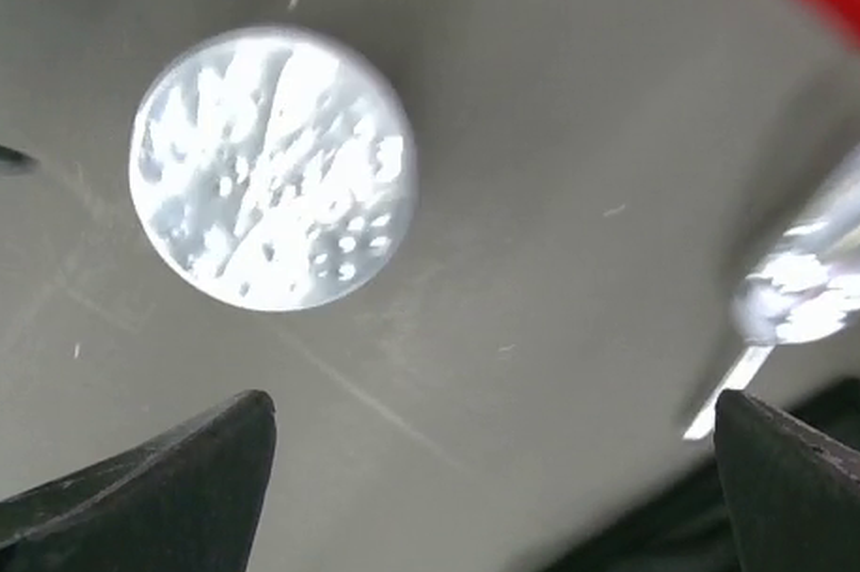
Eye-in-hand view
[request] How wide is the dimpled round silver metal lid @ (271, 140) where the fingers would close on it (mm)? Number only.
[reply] 84
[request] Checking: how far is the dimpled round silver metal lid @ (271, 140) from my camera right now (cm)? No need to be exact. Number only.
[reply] 22
